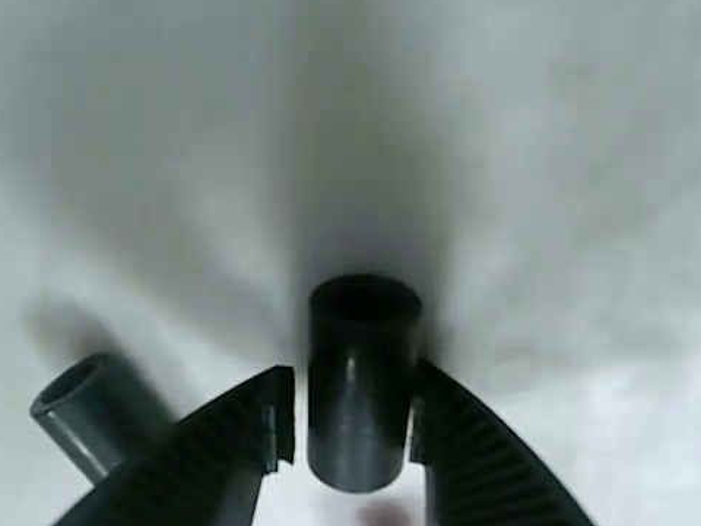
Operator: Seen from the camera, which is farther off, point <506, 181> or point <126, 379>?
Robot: point <126, 379>
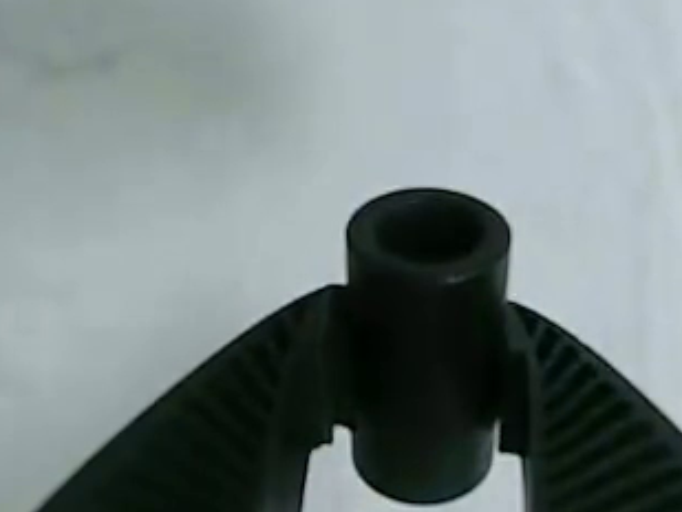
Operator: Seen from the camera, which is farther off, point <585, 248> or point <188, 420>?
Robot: point <585, 248>
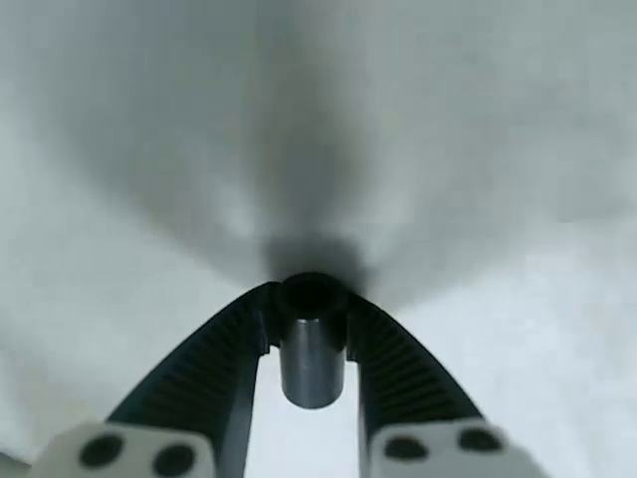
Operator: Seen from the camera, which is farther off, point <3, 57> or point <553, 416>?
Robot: point <553, 416>
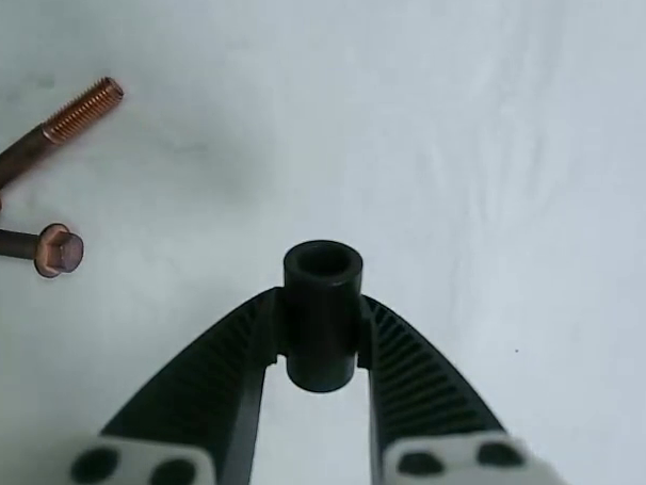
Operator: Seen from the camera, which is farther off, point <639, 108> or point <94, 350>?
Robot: point <94, 350>
